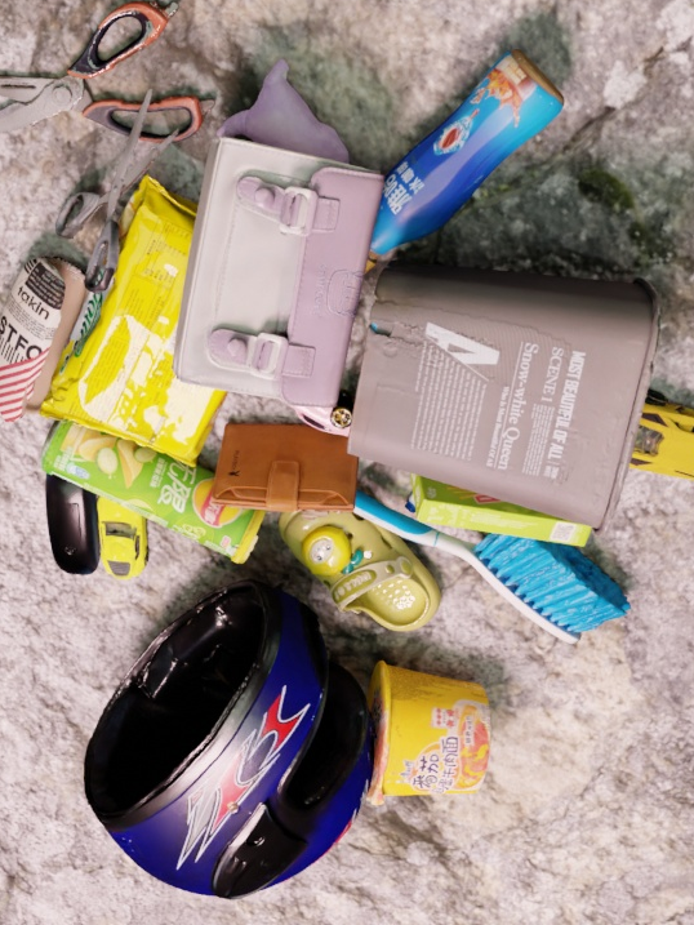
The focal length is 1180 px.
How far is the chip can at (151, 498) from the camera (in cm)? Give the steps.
Opposite edges: (49, 435), (258, 533)
Physical size across the view ≈ 22.2 cm
Apparent size = √((258 − 49)² + (533 − 435)²) = 231 px
Distance = focal length × physical size / apparent size = 1180 × 22.2 / 231 = 113.4 cm
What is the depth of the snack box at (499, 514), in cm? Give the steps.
Opposite edges: (409, 495), (583, 546)
Physical size across the view ≈ 16.6 cm
Apparent size = √((583 − 409)² + (546 − 495)²) = 181 px
Distance = focal length × physical size / apparent size = 1180 × 16.6 / 181 = 108.2 cm
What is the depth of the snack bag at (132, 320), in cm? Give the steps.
Opposite edges: (190, 204), (97, 430)
Physical size across the view ≈ 21.8 cm
Apparent size = √((190 − 97)² + (430 − 204)²) = 244 px
Distance = focal length × physical size / apparent size = 1180 × 21.8 / 244 = 105.4 cm
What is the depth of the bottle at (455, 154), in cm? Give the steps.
Opposite edges: (370, 257), (548, 79)
Physical size across the view ≈ 20.8 cm
Apparent size = √((548 − 370)² + (257 − 79)²) = 252 px
Distance = focal length × physical size / apparent size = 1180 × 20.8 / 252 = 97.4 cm
